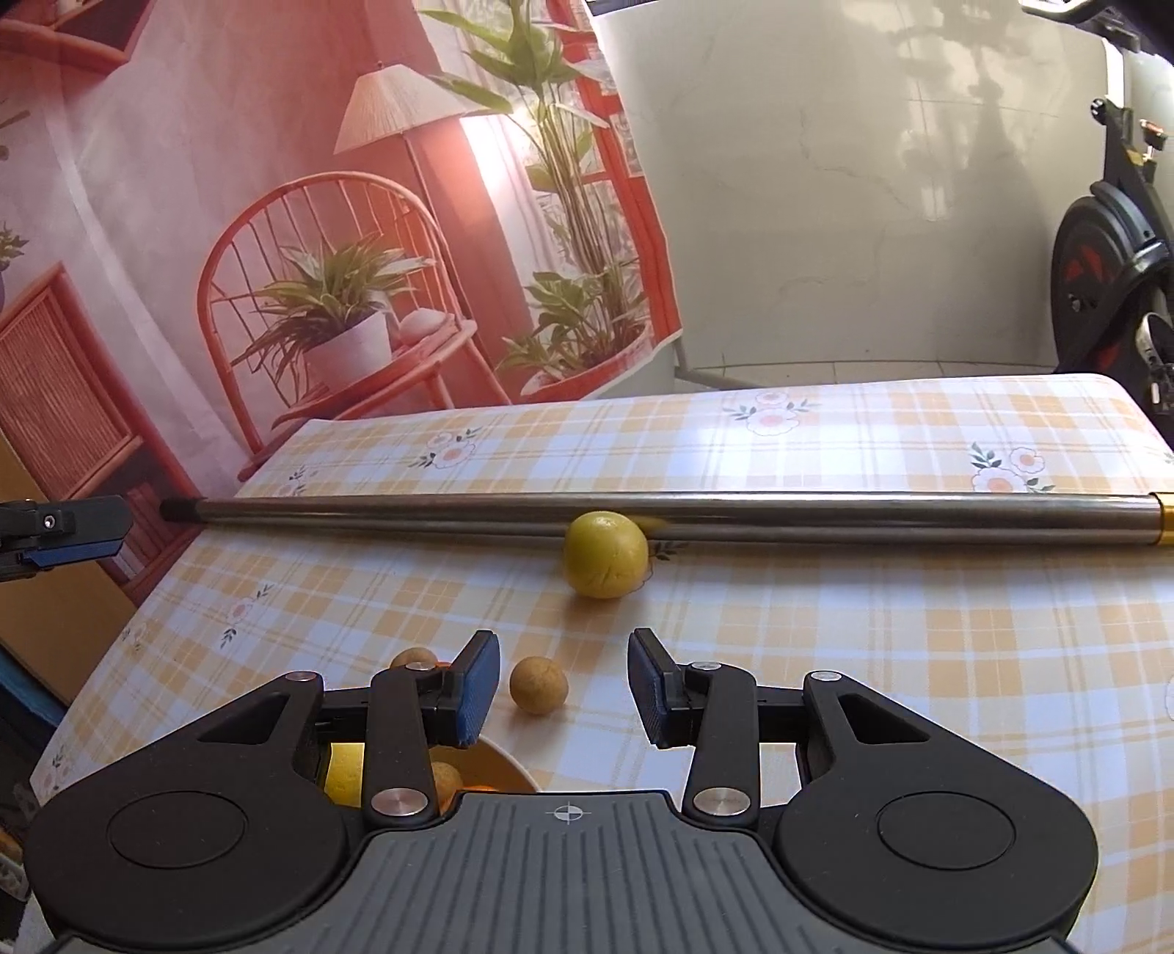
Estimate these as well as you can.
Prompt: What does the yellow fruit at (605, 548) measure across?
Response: 0.044 m.

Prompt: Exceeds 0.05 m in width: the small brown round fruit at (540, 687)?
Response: Nope.

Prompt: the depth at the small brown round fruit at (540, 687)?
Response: 0.241 m.

